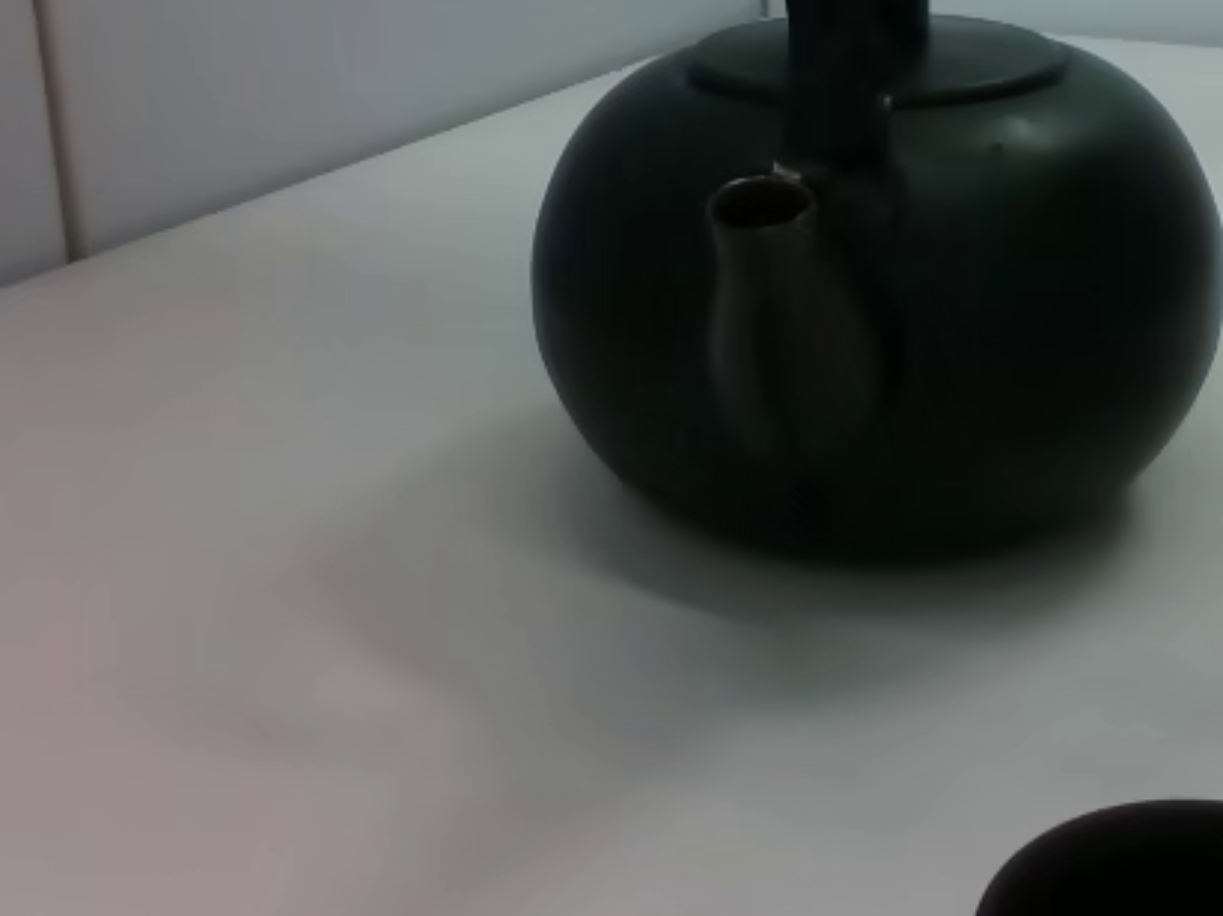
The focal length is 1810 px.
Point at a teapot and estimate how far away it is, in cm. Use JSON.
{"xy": [882, 257], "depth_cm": 30.0}
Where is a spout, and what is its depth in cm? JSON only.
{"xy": [795, 349], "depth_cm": 26.7}
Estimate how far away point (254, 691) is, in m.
0.30
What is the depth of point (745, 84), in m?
0.33
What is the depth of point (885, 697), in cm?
29.5
